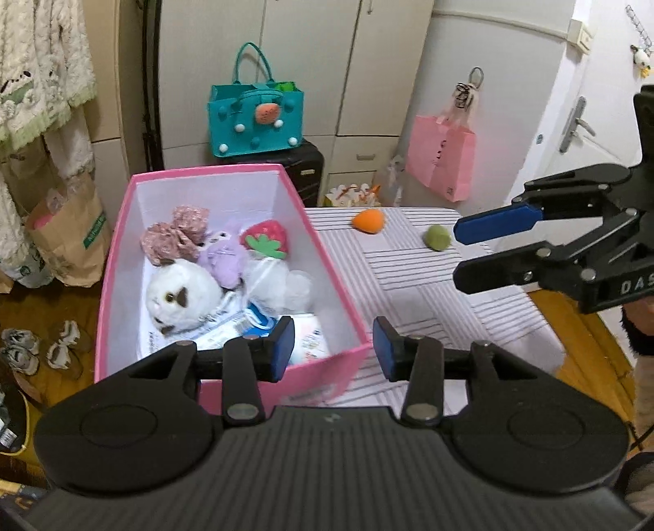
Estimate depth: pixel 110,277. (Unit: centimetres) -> The camera is 21.2 cm from pixel 110,277.
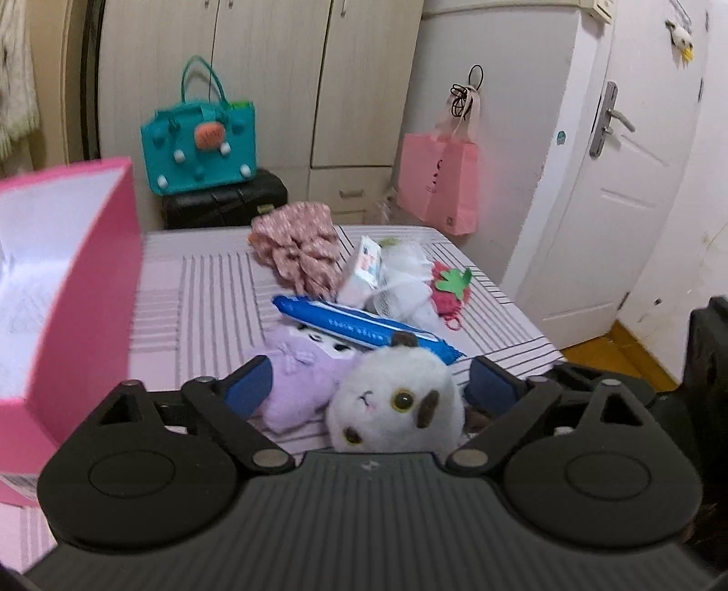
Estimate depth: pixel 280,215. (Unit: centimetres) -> The camera is 30.8 cm from pixel 280,215.
